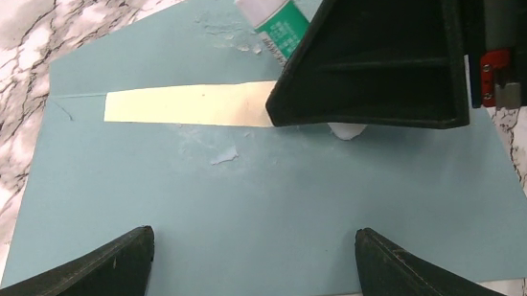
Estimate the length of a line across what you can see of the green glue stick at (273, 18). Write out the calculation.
Actual span ~ 1.7 cm
Edges: (256, 31), (294, 3)
Span in the image = sqrt((294 - 256)**2 + (31 - 3)**2) = 47 px
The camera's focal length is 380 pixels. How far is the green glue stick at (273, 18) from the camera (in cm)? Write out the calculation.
Depth = focal length * actual span / span in the image = 380 * 1.7 / 47 = 13.7 cm
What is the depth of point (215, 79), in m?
0.197
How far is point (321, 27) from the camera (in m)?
0.126
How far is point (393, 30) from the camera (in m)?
0.120
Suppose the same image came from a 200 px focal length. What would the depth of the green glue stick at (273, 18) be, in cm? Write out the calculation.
Depth = focal length * actual span / span in the image = 200 * 1.7 / 47 = 7.2 cm
